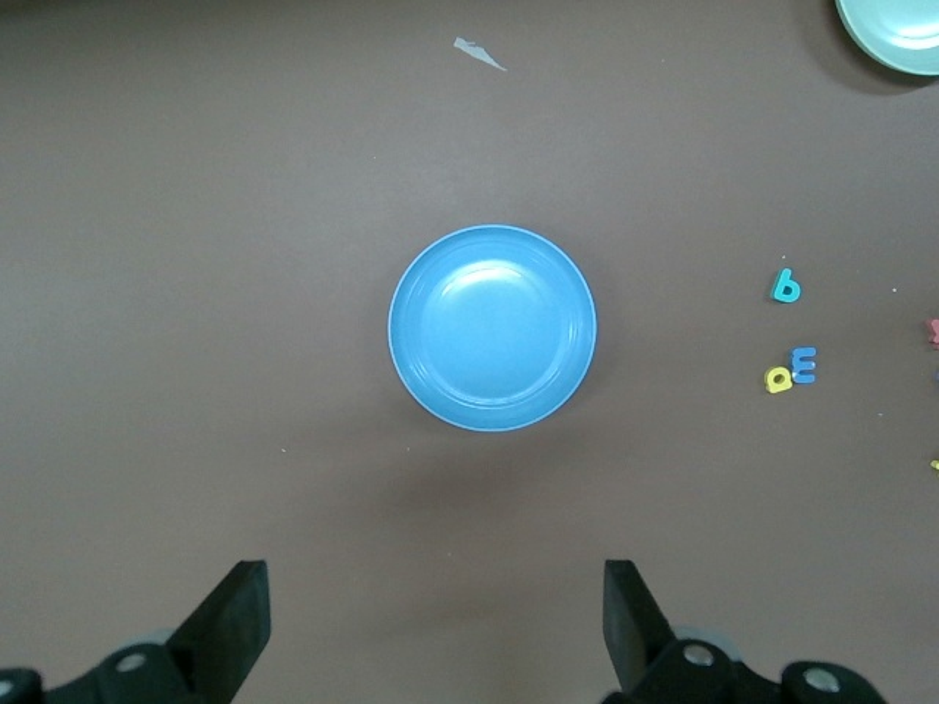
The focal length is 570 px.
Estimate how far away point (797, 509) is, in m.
0.601
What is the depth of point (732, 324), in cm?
57.1
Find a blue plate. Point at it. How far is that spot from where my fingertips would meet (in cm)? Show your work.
Where the fingertips would meet: pixel (438, 573), depth ≈ 16.4 cm
Blue plate: pixel (493, 316), depth ≈ 55.7 cm
Forward = object depth - fingertip depth = 55.7 - 16.4 = 39.3 cm
Right of the fingertips ≈ 2.9 cm
Down from the fingertips ≈ -10.4 cm
Straight-line distance = √(forward² + right² + down²) = √(39.3² + 2.9² + (-10.4)²) = 40.8 cm
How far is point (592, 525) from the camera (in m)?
0.595
